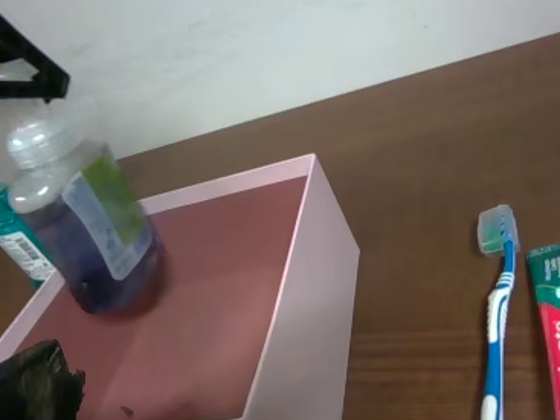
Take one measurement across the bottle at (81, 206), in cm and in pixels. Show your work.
Real span ≈ 6.3 cm
Opposite edges: (37, 236), (122, 179)
Span in the image = √((122 − 37)² + (236 − 179)²) = 102 px
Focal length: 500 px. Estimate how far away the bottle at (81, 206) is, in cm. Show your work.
Depth = focal length × real span / span in the image = 500 × 6.3 / 102 = 30.9 cm
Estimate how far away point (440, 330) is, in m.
0.29
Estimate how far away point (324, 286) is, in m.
0.29
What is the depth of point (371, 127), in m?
0.54
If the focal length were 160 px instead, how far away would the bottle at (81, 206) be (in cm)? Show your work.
Depth = focal length × real span / span in the image = 160 × 6.3 / 102 = 9.9 cm
